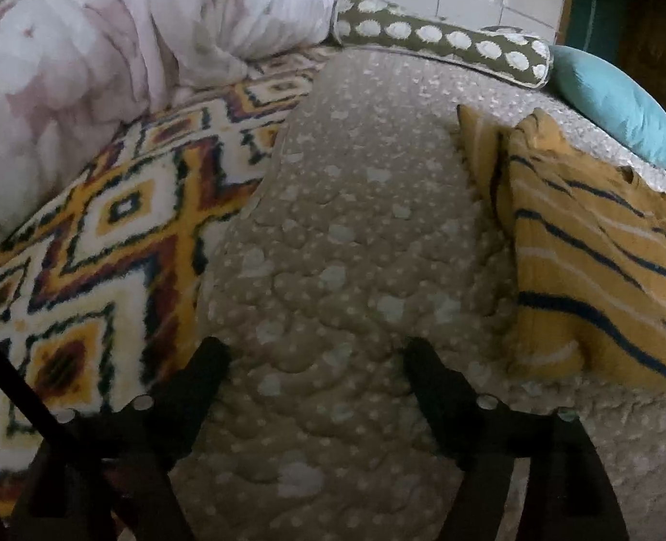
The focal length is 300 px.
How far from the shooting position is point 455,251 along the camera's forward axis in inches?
5.88

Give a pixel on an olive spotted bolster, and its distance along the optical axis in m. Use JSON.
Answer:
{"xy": [444, 42], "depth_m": 0.365}

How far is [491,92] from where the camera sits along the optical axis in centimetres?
34.1

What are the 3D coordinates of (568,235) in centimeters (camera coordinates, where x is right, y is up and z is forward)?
(11.3, 1.6, 10.8)

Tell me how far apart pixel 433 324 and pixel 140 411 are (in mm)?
116

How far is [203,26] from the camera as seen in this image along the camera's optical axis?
0.207 m

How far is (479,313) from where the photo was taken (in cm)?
12.7

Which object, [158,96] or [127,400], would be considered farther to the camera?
[158,96]

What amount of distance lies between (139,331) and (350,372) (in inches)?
3.99

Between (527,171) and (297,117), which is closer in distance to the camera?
(527,171)

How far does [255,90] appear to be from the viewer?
297 millimetres

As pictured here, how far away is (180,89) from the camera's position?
0.283 meters

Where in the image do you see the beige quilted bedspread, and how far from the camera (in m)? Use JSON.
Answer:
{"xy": [357, 240], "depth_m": 0.150}

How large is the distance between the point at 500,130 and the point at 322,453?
0.761 feet

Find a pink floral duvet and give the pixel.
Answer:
(76,52)

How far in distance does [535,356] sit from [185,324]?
150 mm

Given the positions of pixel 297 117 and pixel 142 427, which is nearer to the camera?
pixel 142 427

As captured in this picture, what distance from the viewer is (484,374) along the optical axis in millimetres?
109

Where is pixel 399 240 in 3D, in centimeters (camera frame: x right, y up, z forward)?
(3.5, 1.6, 15.2)

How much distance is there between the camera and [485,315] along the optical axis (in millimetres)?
127
